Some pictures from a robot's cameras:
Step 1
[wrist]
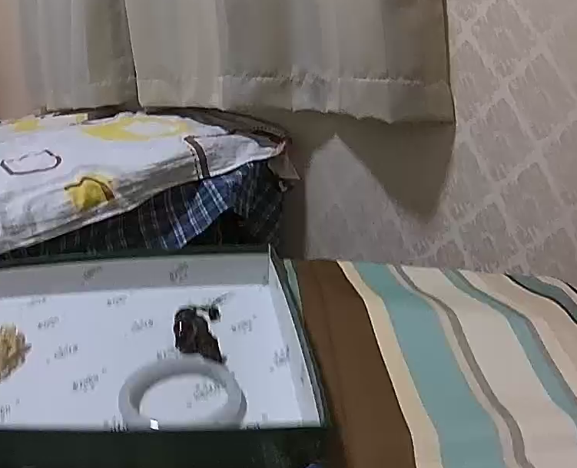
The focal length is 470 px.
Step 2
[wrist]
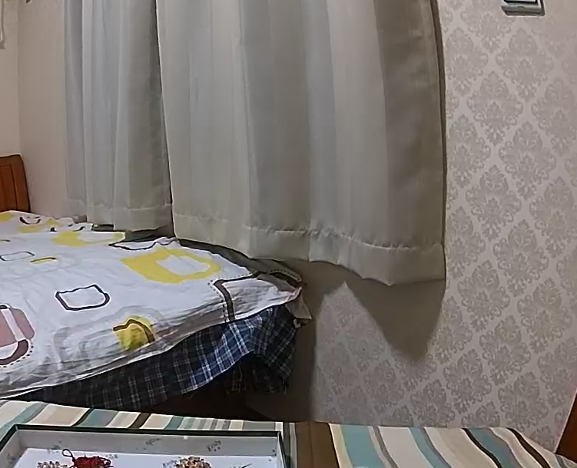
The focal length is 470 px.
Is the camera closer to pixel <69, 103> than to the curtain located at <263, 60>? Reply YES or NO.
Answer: NO
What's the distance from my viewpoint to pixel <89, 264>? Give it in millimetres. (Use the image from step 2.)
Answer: It's about 1163 mm away.
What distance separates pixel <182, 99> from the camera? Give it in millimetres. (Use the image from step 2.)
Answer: The depth is 1282 mm.
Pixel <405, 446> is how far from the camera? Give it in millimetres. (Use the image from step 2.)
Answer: Depth: 574 mm.
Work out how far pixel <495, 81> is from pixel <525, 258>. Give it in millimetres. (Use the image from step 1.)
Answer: About 301 mm, straight-line.
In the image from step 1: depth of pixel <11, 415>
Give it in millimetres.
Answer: 221 mm from the camera.
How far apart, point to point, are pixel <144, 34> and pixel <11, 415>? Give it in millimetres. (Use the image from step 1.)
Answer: About 1156 mm, straight-line.
